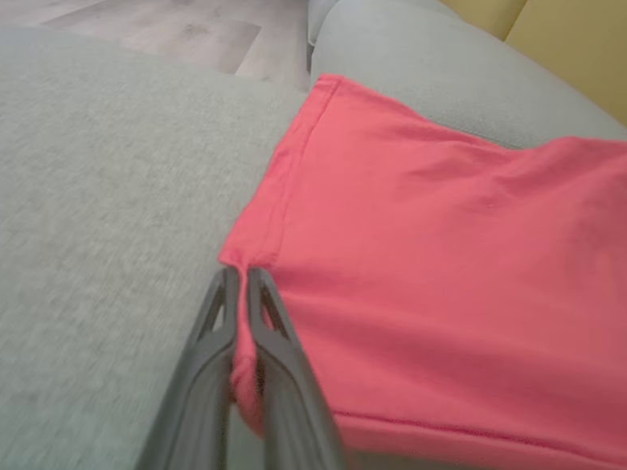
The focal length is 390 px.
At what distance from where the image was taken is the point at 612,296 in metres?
0.204

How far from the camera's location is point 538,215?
236mm

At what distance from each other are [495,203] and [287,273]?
14.1 cm

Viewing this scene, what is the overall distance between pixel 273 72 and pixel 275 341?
5.432 feet

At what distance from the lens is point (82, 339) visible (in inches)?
4.59

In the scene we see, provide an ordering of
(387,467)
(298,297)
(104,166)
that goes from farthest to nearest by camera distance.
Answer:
(104,166)
(298,297)
(387,467)

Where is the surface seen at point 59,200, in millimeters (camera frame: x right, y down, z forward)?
(-110, -15, 155)

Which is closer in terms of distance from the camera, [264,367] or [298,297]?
[264,367]

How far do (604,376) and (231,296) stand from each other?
14.2 cm

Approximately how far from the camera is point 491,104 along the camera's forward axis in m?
0.629

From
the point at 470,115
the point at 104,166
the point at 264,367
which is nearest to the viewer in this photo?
the point at 264,367

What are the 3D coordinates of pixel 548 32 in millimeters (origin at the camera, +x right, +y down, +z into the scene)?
(680, -592, 1277)

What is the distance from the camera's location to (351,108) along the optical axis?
11.85 inches

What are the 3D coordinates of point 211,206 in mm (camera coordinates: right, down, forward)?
(-48, -13, 183)

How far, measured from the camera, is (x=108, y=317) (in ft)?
0.410

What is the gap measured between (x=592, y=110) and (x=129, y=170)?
88.4 cm

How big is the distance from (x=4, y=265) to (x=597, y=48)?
132.0 cm

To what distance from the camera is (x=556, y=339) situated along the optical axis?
16.9 centimetres

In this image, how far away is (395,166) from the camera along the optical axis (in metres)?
0.243

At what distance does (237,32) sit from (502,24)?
1.109 meters

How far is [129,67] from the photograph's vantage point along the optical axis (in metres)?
0.289

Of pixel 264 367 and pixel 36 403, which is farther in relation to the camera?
pixel 36 403

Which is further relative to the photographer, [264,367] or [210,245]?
[210,245]
